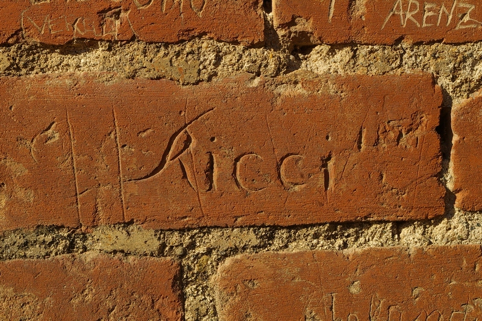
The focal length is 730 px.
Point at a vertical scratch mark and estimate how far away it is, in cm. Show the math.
Pixel: (73, 165)
Edges: (66, 107), (81, 224)
Span in pixels = sqrt((81 - 66)^2 + (224 - 107)^2) = 118 px
Actual span: about 4.7 cm
Distance = focal length * actual span / span in pixels = 730 * 4.7 / 118 = 29.1 cm
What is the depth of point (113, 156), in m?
0.294
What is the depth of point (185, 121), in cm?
29.4
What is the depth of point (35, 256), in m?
0.300
